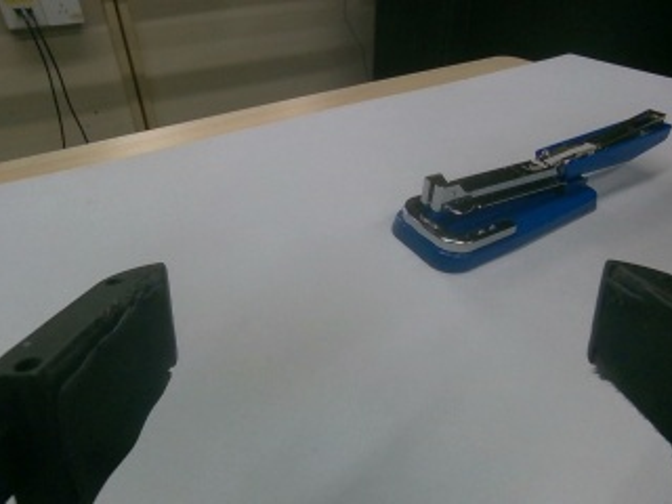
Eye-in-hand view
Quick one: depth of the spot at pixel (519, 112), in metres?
approx. 0.43 m
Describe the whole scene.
A blue and silver stapler lies opened up on a white tabletop, with its top cover swung back. Two dark gripper fingers reach in from the left and right sides. Behind the table are a beige wall, a socket with black cables and a dark area.
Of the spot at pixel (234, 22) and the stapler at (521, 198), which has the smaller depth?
the stapler at (521, 198)
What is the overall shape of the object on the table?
It is long and narrow, with a rounded front end on its base.
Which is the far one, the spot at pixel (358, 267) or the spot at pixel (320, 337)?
the spot at pixel (358, 267)
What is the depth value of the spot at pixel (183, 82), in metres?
approx. 1.40 m
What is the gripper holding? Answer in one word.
Nothing
